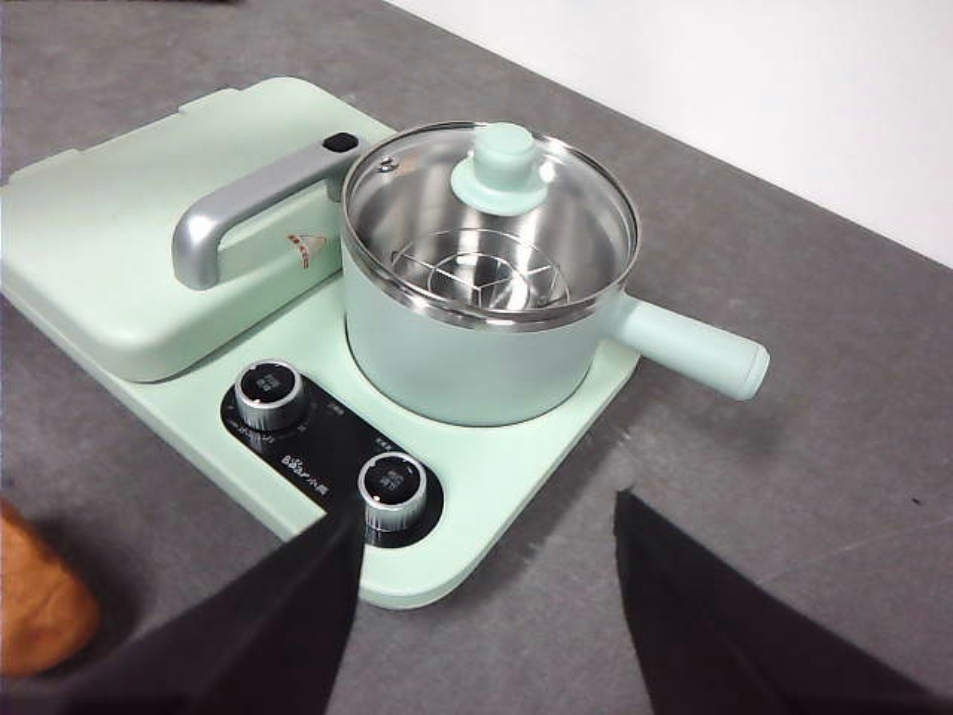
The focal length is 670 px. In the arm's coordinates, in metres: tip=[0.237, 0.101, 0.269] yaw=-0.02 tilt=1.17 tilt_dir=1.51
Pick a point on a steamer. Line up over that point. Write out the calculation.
Steamer: pixel (477, 359)
Where the gripper would land: below the image
Error right in the image ≈ 0.006 m
Error up in the image ≈ 0.162 m
Image right, in the arm's axes = (cos(yaw), sin(yaw)) = (cos(-0.02), sin(-0.02)) = (1.000, -0.020)
Image up, in the arm's axes = (-sin(yaw), cos(yaw)) = (0.020, 1.000)
Move = error right × image right + error up × image up = 0.006 × (1.000, -0.020) + 0.162 × (0.020, 1.000) = (0.009, 0.162) m
Goal = tip + move = (0.237, 0.101) + (0.009, 0.162) = (0.246, 0.263) m
Length of the move = √(0.009² + 0.162²) = 0.162 m
Lined up to begin with (within 0.02 m)? 0.162 ≥ 0.02, so no
